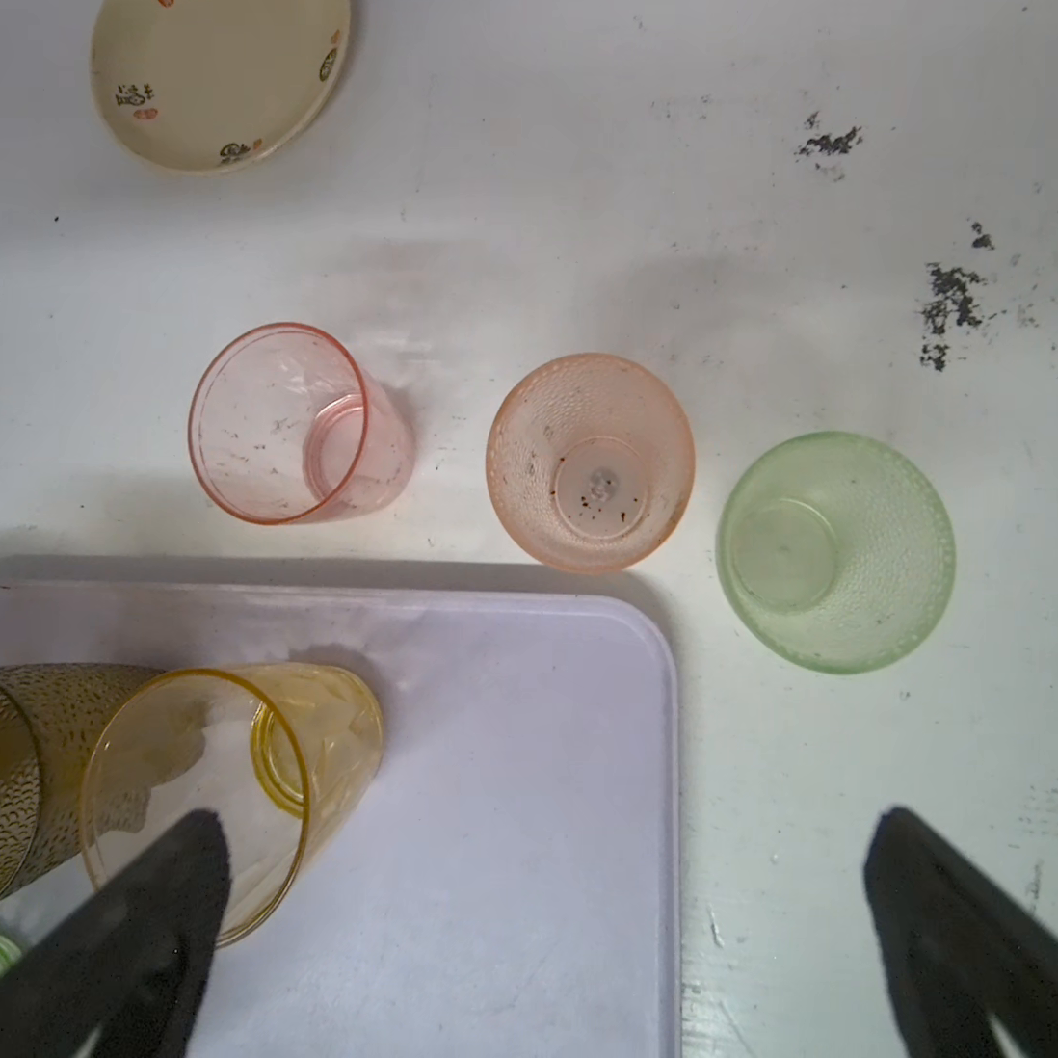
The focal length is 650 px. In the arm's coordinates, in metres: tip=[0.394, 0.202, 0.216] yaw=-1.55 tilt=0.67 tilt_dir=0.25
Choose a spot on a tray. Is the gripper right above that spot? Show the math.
Tray: pixel (471, 927)
Where the gripper would land: (627, 685)
Gap right in the picture: about -0.070 m
Gap up in the picture: about -0.097 m
Picture right, in the arm's axes = (cos(yaw), sin(yaw)) = (cos(-1.55), sin(-1.55)) = (0.021, -1.000)
Picture up, in the arm's axes = (-sin(yaw), cos(yaw)) = (1.000, 0.021)
Move = gap right * picture right + gap up * picture up = -0.070 * (0.021, -1.000) + (-0.097) * (1.000, 0.021) = (-0.098, 0.068) m
Goal = tip + move = (0.394, 0.202) + (-0.098, 0.068) = (0.296, 0.270) m
Distance to move = sqrt((-0.098)^2 + 0.068^2) = 0.119 m
Lined up (within 0.02 m)? 0.119 >= 0.02, so no
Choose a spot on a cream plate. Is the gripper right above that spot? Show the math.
Cream plate: pixel (227, 12)
Where the gripper would land: (627, 685)
Gap right in the picture: about -0.221 m
Gap up in the picture: about 0.340 m
Picture right, in the arm's axes = (cos(yaw), sin(yaw)) = (cos(-1.55), sin(-1.55)) = (0.021, -1.000)
Picture up, in the arm's axes = (-sin(yaw), cos(yaw)) = (1.000, 0.021)
Move = gap right * picture right + gap up * picture up = -0.221 * (0.021, -1.000) + 0.340 * (1.000, 0.021) = (0.335, 0.228) m
Goal = tip + move = (0.394, 0.202) + (0.335, 0.228) = (0.729, 0.430) m
Distance to move = sqrt(0.335^2 + 0.228^2) = 0.405 m
Lined up (within 0.02 m)? 0.405 >= 0.02, so no
